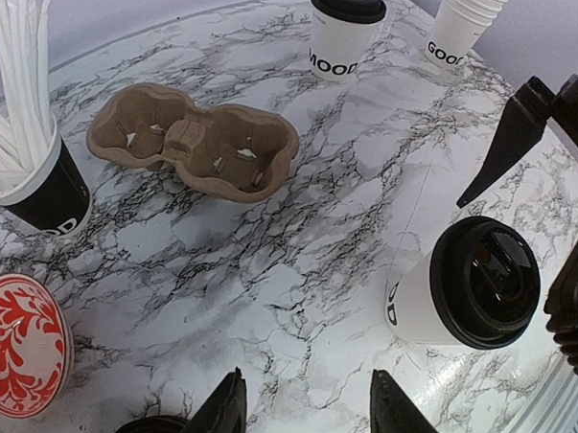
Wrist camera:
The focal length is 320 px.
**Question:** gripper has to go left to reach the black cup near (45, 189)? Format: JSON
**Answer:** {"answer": true}

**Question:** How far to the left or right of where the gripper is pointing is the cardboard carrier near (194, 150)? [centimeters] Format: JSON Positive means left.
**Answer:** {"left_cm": 10.4}

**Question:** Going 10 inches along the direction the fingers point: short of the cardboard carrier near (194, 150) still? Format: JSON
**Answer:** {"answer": false}

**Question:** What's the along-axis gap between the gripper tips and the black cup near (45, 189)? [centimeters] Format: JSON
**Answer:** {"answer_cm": 12.2}

